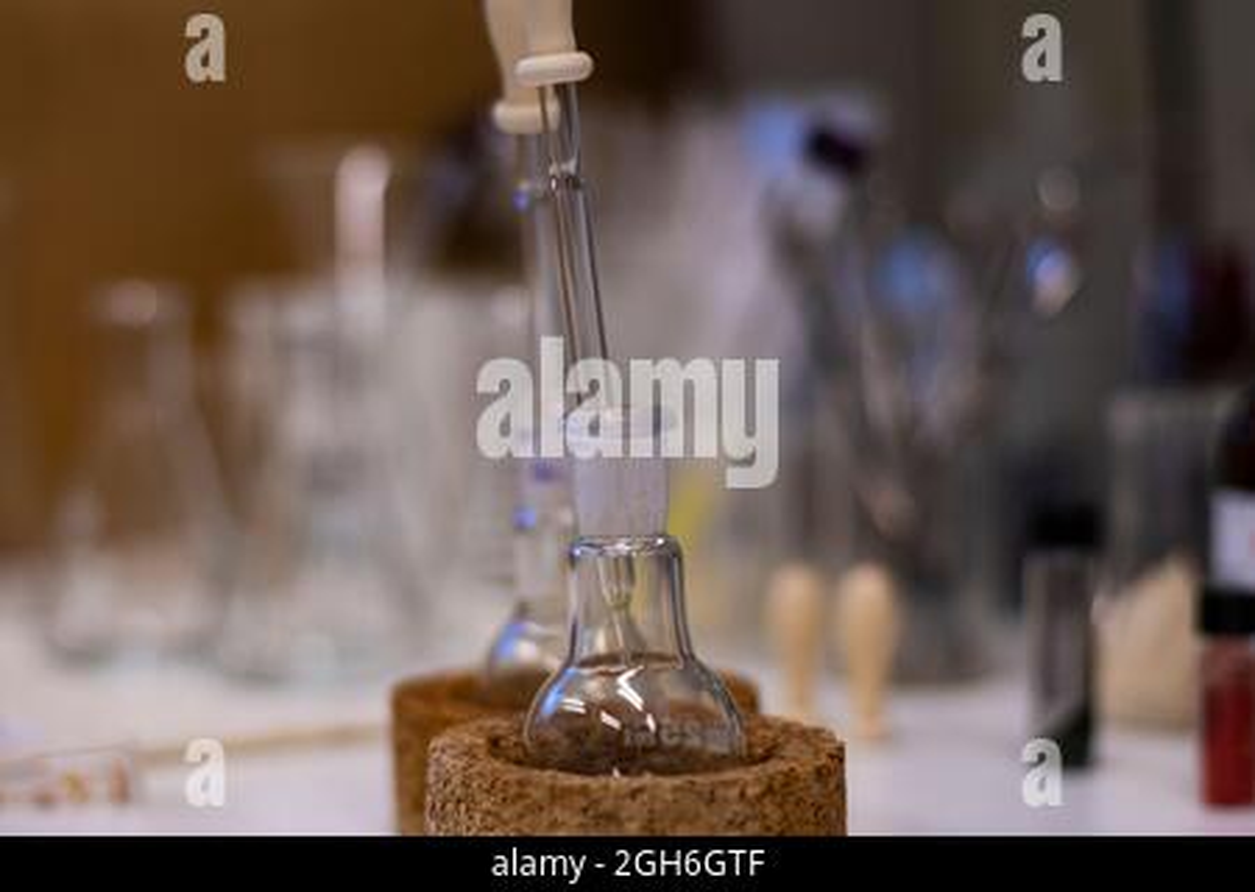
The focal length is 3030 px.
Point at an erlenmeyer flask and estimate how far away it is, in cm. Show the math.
Position in the image: (140, 491)
Endpoints: (132, 656), (149, 282)
Apparent span = sqrt((149 - 132)**2 + (656 - 282)**2) = 374 px
Physical span ~ 12.6 cm
Distance = focal length * physical span / apparent span = 3030 * 12.6 / 374 = 102.1 cm
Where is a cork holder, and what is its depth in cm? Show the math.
Position in the image: (634, 806)
Endpoints: (428, 790), (840, 790)
Apparent span = 840 - 428 = 412 px
Physical span ~ 8.6 cm
Distance = focal length * physical span / apparent span = 3030 * 8.6 / 412 = 63.2 cm
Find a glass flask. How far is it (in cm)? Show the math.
Position in the image: (313, 508)
Endpoints: (313, 678), (316, 291)
Apparent span = sqrt((316 - 313)**2 + (678 - 291)**2) = 387 px
Physical span ~ 12.3 cm
Distance = focal length * physical span / apparent span = 3030 * 12.3 / 387 = 96.3 cm
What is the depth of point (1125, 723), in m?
0.837
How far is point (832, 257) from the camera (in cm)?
92.5
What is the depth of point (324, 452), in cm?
96.4
